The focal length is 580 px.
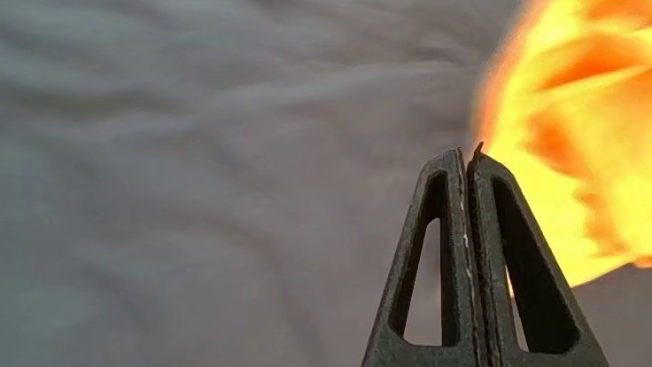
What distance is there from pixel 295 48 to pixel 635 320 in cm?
27.4

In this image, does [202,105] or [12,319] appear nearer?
[12,319]

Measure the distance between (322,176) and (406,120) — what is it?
67 millimetres

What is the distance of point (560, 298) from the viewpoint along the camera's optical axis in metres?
0.085

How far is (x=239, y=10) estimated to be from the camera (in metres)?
0.344

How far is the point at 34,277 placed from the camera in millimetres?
259

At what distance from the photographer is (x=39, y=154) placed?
28.0 centimetres

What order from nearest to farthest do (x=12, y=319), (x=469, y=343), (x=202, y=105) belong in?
1. (x=469, y=343)
2. (x=12, y=319)
3. (x=202, y=105)

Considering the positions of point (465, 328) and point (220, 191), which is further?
point (220, 191)

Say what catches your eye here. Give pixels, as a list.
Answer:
- lifted yellow cloth [643, 59]

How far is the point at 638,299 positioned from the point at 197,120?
291 millimetres

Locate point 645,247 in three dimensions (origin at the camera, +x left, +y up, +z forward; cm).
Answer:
(-19.3, -3.9, 32.2)

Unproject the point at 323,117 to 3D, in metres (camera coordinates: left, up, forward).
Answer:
(0.000, 0.037, 0.327)

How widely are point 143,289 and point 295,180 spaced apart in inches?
3.52

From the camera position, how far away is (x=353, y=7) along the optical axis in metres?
0.371

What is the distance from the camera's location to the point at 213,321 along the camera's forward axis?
270 mm

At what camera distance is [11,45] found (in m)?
0.299

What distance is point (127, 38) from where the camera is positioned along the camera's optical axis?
31.7cm
